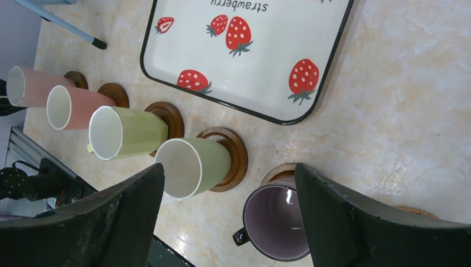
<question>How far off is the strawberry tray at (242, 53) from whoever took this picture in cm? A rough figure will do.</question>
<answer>Its depth is about 39 cm.</answer>
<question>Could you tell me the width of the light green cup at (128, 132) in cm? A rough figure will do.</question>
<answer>Looks like 8 cm.</answer>
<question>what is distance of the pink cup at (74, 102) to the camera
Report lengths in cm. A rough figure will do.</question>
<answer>Its depth is about 43 cm.</answer>
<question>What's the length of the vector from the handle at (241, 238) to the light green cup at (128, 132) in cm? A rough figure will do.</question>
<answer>Around 22 cm.</answer>
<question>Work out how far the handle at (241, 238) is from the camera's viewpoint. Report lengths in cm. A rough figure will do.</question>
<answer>I'd estimate 31 cm.</answer>
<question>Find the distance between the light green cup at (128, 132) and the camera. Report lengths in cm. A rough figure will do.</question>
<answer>Somewhere near 36 cm.</answer>
